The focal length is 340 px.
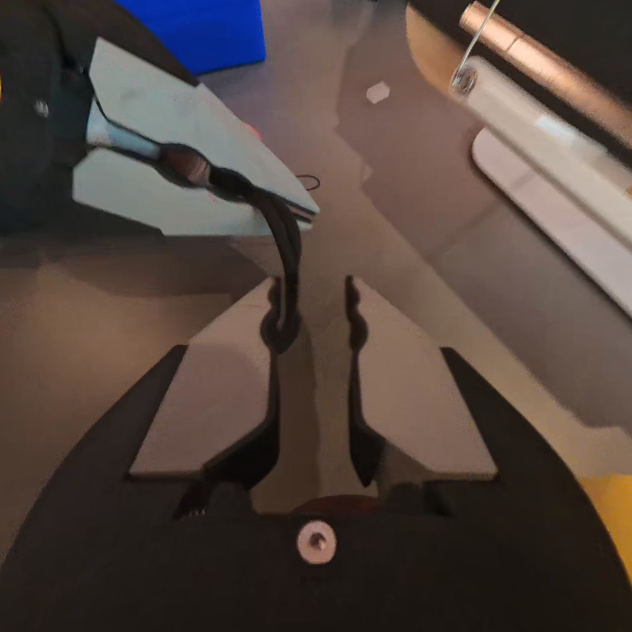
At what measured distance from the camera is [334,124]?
0.909 feet

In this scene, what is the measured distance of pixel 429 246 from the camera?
0.236m

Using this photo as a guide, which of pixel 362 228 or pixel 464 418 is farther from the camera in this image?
pixel 362 228

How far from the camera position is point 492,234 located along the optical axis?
236mm

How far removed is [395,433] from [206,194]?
11.9cm

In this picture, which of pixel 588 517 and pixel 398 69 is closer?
pixel 588 517

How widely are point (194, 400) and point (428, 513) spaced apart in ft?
0.177

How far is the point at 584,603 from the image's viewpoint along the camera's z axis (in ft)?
0.157

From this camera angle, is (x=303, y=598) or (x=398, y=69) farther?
(x=398, y=69)

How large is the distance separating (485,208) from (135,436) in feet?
0.846

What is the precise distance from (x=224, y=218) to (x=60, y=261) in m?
0.195

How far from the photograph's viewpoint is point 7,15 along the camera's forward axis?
0.122 metres

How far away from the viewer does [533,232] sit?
0.769 ft

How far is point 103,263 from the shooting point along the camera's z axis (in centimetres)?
25.0

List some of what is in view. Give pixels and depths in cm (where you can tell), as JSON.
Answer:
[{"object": "beige table", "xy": [413, 213], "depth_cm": 24.5}, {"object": "cord", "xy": [287, 252]}]

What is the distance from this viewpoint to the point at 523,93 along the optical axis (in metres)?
0.157

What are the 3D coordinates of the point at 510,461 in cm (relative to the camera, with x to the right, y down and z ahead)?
(3.8, 2.8, 6.6)

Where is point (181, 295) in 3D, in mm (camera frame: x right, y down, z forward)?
(-95, -16, 236)
